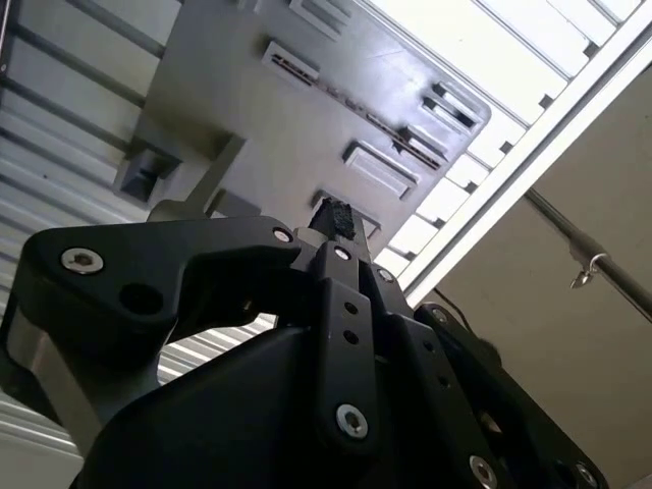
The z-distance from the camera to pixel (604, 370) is one thousand six hundred thirty-two millimetres.
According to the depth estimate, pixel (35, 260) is sixty-five millimetres from the camera.
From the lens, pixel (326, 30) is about two hundred forty-nine millimetres away.
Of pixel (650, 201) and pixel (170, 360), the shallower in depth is pixel (170, 360).
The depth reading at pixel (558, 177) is one thousand one hundred ninety-two millimetres.
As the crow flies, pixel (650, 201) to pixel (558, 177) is three hundred twenty-one millimetres.
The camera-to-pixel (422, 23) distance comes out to two hundred sixty-six millimetres.
